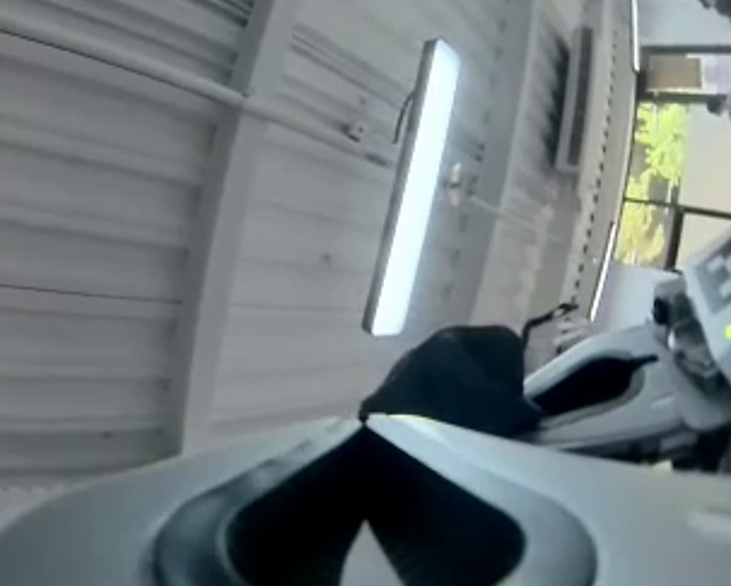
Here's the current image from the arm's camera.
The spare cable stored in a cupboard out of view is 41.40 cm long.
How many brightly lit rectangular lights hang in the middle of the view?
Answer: There is one brightly lit rectangular light.
Figure out whether the point at (x=471, y=148) or the point at (x=247, y=302) is nearer the camera.
Answer: The point at (x=247, y=302).
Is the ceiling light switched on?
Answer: Yes, the ceiling light is switched on.
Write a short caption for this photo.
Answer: A tilted view of a pale ribbed ceiling with a glowing light, seen past pale and black robot parts.
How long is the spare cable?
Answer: The spare cable is 41.40 cm long.
Need to know the nearer one: the spot seen at (x=406, y=189) or the point at (x=647, y=247).
Answer: The spot seen at (x=406, y=189).
